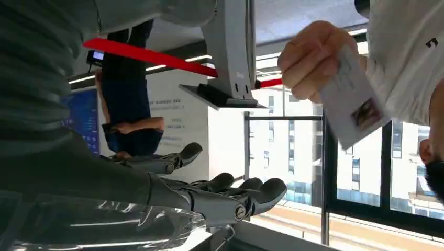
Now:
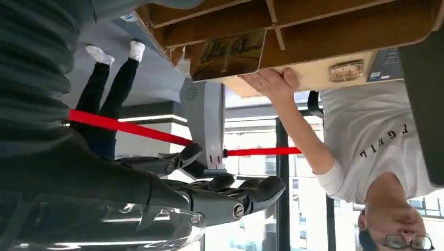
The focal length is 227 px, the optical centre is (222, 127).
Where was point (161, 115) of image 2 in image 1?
[196, 56]
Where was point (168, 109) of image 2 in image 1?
[203, 50]
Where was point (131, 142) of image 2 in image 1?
[171, 88]
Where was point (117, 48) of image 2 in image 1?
out of view
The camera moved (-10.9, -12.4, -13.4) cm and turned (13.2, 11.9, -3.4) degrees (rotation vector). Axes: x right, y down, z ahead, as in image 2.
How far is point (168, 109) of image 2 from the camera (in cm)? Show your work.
Match in image 1: (203, 50)
Lens distortion: small
Without the rotation = (203, 50) rotated by (-13.2, -11.9, 3.4) degrees = (159, 101)
Parallax in x = 159 - 168 = -9 px, too small to triangulate
Depth by eye: about 351.7 cm
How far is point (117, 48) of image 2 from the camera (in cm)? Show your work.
Match in image 1: out of view, so can't triangulate
Depth by eye: about 195.7 cm
